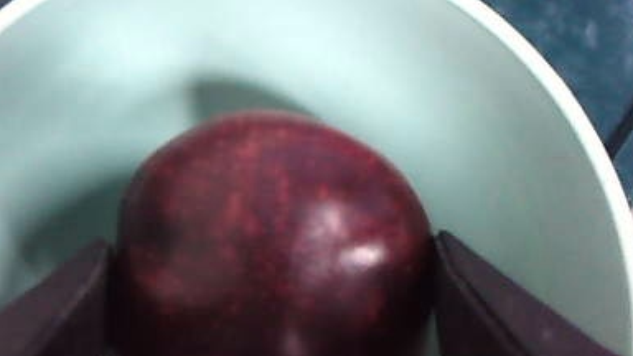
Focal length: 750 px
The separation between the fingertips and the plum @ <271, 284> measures 17mm.
